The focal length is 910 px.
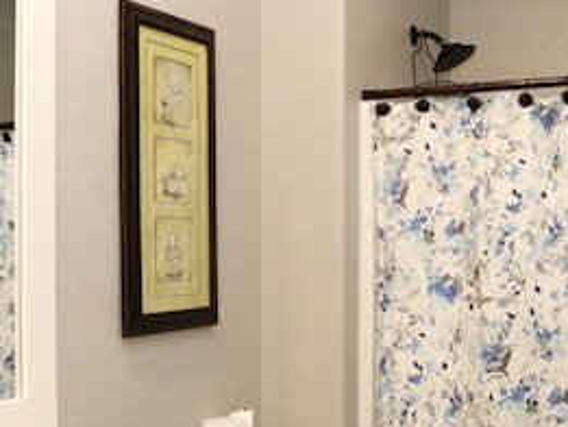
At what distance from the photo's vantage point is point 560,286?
7.46ft

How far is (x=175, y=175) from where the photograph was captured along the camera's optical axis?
2146mm

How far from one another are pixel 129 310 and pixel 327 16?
3.19ft

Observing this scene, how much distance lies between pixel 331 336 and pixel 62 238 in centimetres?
86

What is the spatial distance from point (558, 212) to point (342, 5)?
77 centimetres

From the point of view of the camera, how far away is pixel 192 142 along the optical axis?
2.21 m

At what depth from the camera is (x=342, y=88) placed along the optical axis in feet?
7.96

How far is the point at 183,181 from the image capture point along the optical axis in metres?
2.18

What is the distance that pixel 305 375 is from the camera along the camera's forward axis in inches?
96.2

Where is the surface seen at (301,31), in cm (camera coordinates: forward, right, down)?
(248, 5, -48)

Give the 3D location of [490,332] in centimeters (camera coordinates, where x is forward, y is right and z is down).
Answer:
(234, 54, 31)

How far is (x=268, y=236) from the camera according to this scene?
2504mm

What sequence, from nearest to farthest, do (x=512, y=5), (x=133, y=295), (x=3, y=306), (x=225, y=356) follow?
(x=3, y=306), (x=133, y=295), (x=225, y=356), (x=512, y=5)

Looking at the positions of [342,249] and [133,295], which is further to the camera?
[342,249]

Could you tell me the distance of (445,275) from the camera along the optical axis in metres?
2.41

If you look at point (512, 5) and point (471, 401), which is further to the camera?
point (512, 5)

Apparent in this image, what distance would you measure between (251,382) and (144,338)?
493 millimetres

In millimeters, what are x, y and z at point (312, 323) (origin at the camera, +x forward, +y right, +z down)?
(2440, 76, 297)

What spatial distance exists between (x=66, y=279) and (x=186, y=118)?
548 millimetres

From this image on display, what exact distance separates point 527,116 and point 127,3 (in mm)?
1031

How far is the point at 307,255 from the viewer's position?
2.45 m

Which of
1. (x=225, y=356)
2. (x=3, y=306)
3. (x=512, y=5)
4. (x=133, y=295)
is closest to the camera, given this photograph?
(x=3, y=306)

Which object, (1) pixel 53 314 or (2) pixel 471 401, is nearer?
(1) pixel 53 314
